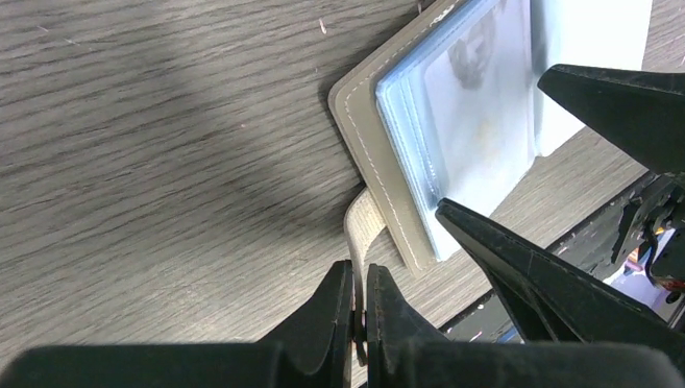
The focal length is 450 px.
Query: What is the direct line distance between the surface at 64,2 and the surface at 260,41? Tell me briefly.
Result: Just about 4.0 cm.
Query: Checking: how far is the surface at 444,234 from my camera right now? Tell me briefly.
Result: Somewhere near 18.1 cm.
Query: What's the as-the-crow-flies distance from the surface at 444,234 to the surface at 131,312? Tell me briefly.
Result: It comes to 11.5 cm.
